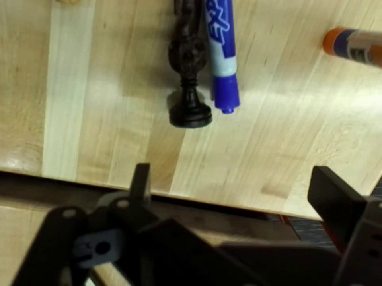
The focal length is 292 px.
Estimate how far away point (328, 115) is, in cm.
23.2
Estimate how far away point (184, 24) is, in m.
0.180
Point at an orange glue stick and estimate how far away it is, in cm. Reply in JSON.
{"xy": [376, 51], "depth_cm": 15.8}
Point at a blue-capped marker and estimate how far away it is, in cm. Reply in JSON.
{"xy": [223, 59], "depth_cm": 19.0}
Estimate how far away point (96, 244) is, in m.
0.110
